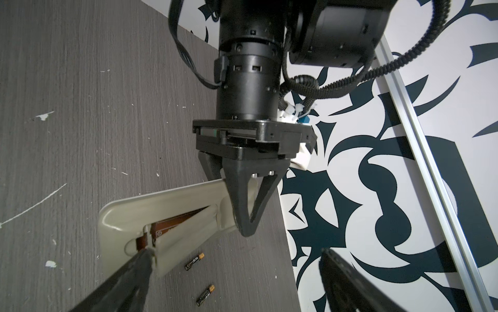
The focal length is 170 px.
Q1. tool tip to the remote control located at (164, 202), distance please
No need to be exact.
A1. The remote control located at (164, 202) is 6 cm away.

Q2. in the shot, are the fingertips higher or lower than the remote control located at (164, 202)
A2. In the shot, the fingertips appear lower than the remote control located at (164, 202).

